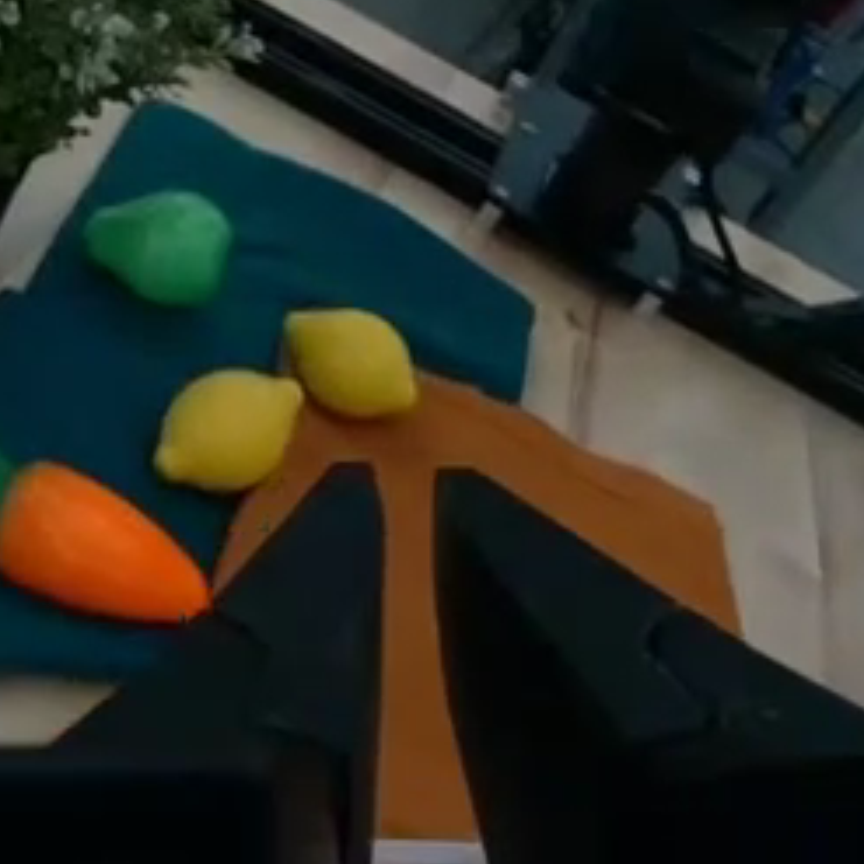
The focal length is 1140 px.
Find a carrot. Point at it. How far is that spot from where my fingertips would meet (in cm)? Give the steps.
Where the fingertips would meet: at (410, 531), depth ≈ 11.0 cm
Carrot: at (75, 547), depth ≈ 34.1 cm
Forward = object depth - fingertip depth = 34.1 - 11.0 = 23.1 cm
Right of the fingertips ≈ -8.0 cm
Down from the fingertips ≈ 4.5 cm
Straight-line distance = sqrt(forward^2 + right^2 + down^2) = sqrt(23.1^2 + (-8.0)^2 + 4.5^2) = 24.9 cm
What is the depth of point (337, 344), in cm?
46.7
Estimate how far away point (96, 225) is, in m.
0.483
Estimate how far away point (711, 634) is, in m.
0.072
